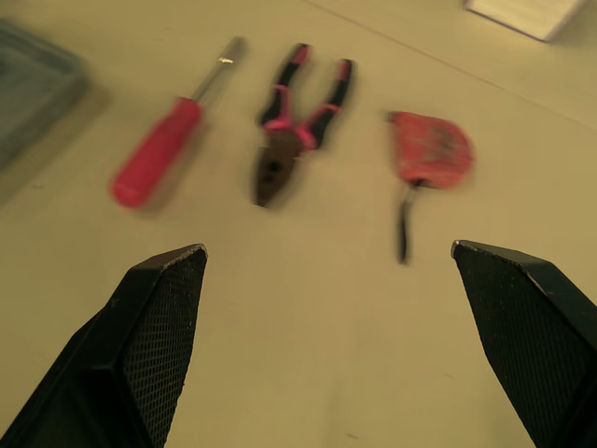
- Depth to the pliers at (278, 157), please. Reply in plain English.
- Maybe 238 mm.
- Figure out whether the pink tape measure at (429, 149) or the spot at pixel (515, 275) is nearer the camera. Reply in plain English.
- Going with the spot at pixel (515, 275).
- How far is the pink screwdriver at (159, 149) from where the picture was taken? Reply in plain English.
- I'd say 223 mm.
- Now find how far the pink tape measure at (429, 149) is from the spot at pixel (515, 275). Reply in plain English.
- It comes to 204 mm.
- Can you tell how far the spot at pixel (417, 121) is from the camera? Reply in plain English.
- Somewhere near 271 mm.
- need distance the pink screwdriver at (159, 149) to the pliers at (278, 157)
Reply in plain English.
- Around 74 mm, point to point.
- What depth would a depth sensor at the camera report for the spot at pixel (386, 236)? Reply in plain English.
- Estimated at 238 mm.
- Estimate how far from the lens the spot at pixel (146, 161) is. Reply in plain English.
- Maybe 217 mm.
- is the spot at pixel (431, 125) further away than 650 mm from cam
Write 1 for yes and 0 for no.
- 0
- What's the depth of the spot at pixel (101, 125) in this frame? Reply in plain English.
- The camera is 241 mm from the spot at pixel (101, 125).
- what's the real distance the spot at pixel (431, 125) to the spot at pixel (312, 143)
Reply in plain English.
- They're about 96 mm apart.
